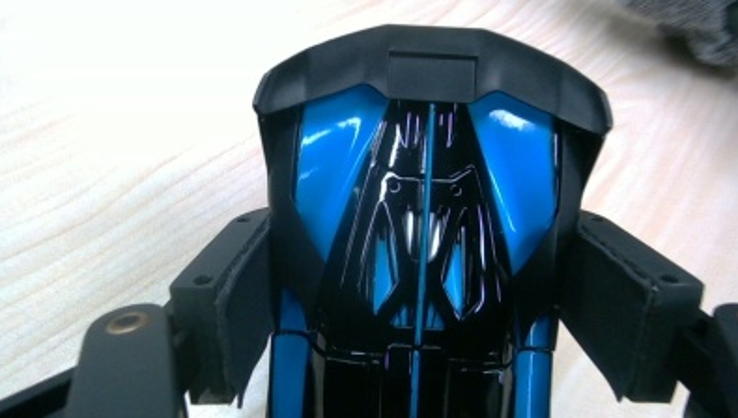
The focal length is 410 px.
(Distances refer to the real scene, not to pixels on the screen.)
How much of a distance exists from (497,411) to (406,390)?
0.018 metres

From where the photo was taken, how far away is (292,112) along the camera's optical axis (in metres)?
0.079

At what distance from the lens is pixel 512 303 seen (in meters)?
0.078

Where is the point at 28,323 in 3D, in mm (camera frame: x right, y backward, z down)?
(-116, -139, 39)

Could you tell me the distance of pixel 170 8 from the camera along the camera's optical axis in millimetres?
230

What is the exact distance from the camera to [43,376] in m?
0.132

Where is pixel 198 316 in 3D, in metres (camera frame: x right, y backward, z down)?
(-0.027, -0.066, 0.017)

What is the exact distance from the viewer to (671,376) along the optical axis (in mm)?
62

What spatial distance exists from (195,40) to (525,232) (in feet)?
0.696

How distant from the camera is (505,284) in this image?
3.06 inches

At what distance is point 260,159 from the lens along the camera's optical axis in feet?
0.612

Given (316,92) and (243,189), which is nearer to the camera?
(316,92)

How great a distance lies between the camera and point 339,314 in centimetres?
8.0

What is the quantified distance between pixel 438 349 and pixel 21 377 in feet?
0.451

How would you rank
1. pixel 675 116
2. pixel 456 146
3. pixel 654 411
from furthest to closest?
pixel 675 116
pixel 654 411
pixel 456 146

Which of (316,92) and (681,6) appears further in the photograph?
(681,6)

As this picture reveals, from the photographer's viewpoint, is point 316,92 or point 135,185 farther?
point 135,185

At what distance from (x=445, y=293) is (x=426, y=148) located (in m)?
0.028

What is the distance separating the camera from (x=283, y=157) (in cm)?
8.0

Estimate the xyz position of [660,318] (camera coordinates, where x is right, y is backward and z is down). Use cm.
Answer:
(4.4, -6.0, 1.7)

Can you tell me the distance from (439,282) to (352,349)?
0.022 m

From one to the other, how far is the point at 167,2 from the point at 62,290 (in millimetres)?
171

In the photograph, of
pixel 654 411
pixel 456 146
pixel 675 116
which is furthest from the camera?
pixel 675 116
